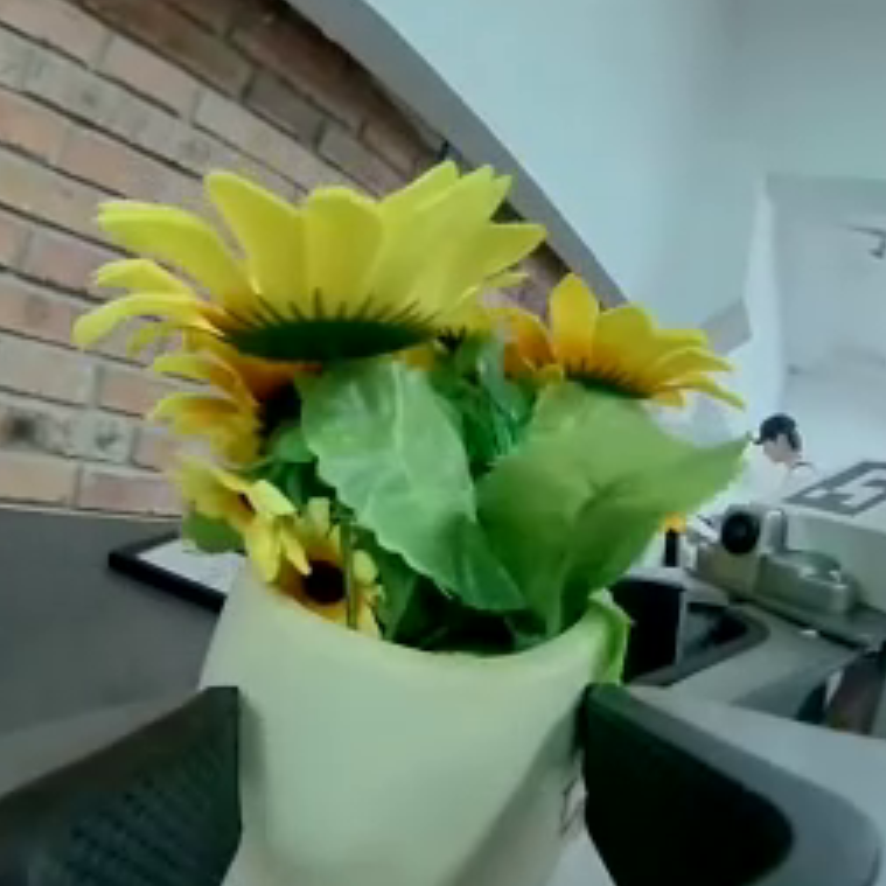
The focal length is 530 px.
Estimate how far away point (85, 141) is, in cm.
44.8
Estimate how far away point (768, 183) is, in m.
1.48
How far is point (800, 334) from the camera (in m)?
4.27
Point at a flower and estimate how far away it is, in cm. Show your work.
Position in the image: (341, 278)
Opposite edges: (304, 204), (311, 361)
Size in the image = sqrt((311 - 304)^2 + (361 - 204)^2) = 157 px
Physical size ≈ 2.6 cm
Distance = focal length * physical size / size in the image = 530 * 2.6 / 157 = 8.8 cm
